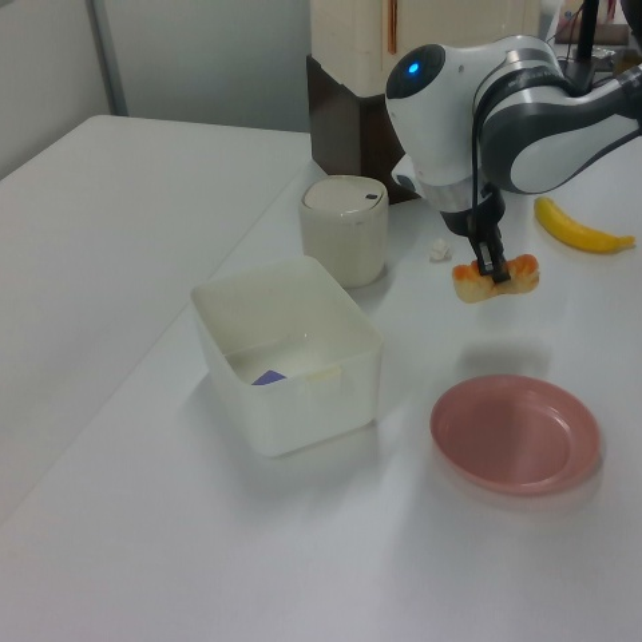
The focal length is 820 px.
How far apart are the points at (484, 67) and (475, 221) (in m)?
0.194
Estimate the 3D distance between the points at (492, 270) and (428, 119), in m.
0.236
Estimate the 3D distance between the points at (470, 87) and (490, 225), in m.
0.189
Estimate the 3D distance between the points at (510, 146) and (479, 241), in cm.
22.2
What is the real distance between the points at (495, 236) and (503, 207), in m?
0.042
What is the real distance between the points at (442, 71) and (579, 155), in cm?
15.8
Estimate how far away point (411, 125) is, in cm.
83.7
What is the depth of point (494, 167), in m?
0.795
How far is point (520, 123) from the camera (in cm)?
76.0
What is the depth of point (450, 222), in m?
0.969
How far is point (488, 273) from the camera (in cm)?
98.8
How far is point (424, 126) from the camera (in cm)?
83.4
